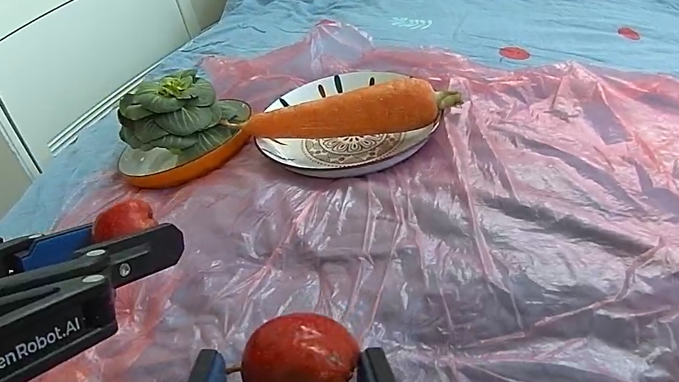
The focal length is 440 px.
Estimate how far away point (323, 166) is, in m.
0.376
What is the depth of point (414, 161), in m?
0.360
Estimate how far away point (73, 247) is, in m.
0.184
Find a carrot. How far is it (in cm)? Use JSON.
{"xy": [403, 104], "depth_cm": 37.1}
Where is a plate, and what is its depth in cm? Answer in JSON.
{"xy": [150, 168], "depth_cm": 48.0}
